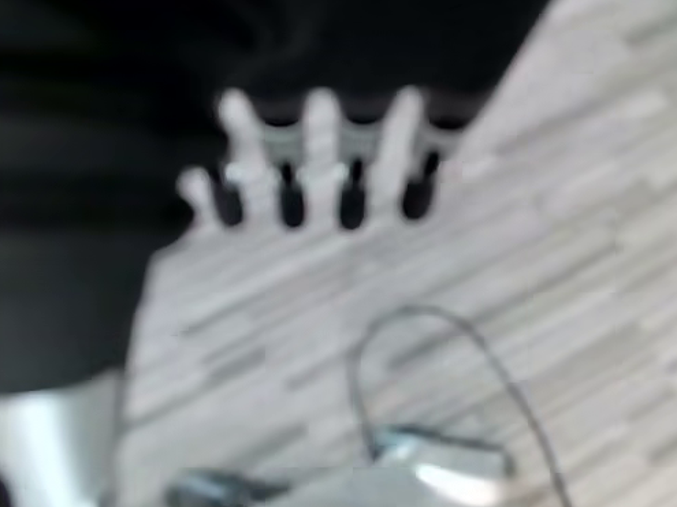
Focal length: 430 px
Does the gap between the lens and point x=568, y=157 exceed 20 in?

Yes.

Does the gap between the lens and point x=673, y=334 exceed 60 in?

No.

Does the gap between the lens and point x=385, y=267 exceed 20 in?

Yes.

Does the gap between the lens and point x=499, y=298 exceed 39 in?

No.

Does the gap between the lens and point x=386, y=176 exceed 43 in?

No.

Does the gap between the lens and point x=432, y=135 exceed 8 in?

No.

